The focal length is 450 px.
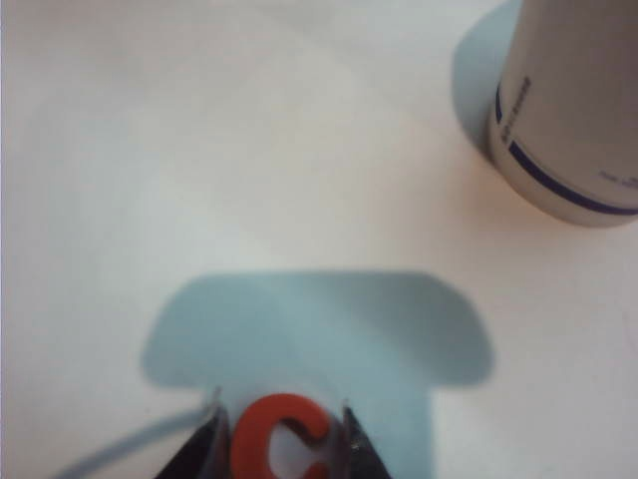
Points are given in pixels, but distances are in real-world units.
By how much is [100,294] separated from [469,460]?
0.318ft

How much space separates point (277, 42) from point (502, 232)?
0.281 ft

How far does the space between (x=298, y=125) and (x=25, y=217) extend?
79 mm

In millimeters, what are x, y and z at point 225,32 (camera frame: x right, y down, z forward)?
(-30, -63, 140)

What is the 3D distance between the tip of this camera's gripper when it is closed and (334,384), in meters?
0.016

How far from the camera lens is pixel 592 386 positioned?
0.104m

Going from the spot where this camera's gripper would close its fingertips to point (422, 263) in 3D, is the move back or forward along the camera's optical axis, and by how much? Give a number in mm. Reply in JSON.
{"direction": "forward", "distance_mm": 19}

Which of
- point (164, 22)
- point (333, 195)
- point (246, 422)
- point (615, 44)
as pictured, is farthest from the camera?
point (164, 22)

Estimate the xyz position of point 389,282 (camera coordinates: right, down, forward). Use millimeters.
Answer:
(16, 11, 114)

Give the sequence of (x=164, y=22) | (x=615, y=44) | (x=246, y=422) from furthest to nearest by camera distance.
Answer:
(x=164, y=22) → (x=246, y=422) → (x=615, y=44)

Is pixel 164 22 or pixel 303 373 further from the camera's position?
pixel 164 22

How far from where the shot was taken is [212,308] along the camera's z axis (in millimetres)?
114

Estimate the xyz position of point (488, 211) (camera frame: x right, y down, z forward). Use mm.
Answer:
(43, -7, 118)

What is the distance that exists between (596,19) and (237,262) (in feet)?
0.292

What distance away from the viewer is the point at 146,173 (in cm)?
12.6

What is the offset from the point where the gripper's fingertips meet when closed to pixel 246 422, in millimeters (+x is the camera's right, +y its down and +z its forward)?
(-8, 3, 3)

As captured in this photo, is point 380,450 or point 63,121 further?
point 63,121

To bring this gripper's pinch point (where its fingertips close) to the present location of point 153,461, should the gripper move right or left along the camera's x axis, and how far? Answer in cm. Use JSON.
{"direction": "left", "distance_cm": 3.0}

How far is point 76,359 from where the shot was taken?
11.1cm

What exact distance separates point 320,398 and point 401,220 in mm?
49

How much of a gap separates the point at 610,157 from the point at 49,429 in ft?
0.440

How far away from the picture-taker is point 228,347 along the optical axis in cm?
11.1

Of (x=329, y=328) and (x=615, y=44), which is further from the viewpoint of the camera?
(x=329, y=328)

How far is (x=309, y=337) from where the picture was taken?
110 mm

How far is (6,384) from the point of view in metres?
0.110

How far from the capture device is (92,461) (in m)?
0.104

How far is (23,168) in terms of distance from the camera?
129mm
